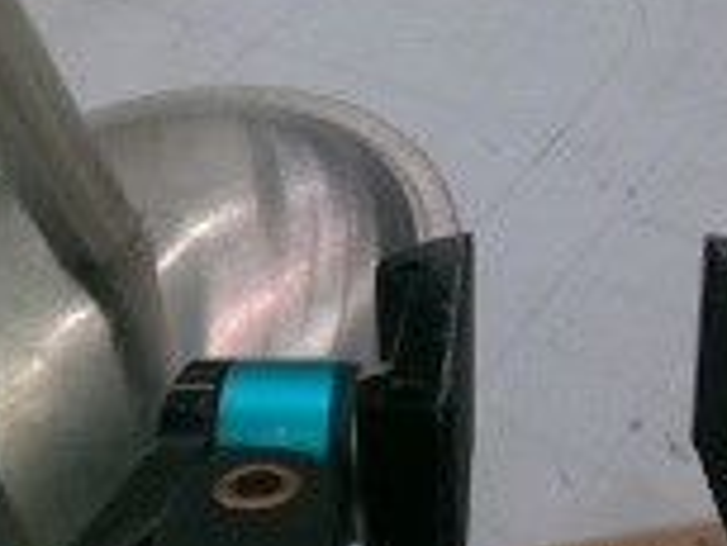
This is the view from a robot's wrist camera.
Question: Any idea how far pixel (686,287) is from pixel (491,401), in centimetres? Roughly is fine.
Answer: About 5 centimetres

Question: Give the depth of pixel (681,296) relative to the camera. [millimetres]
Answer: About 206 millimetres

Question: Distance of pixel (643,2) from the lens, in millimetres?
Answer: About 277 millimetres

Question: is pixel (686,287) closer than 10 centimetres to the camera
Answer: No

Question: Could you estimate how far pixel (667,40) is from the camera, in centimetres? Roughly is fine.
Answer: About 26 centimetres

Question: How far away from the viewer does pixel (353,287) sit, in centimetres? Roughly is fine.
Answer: About 22 centimetres

